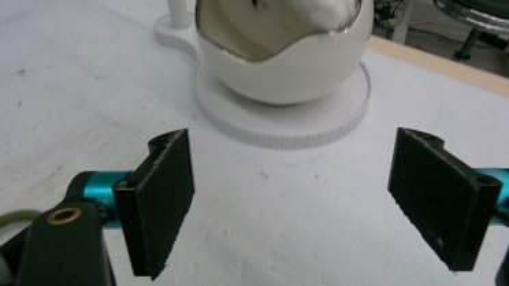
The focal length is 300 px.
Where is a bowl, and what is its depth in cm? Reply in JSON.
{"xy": [281, 60], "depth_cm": 19.0}
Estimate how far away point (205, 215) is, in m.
0.201
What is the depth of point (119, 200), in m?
0.073
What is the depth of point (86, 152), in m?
0.230
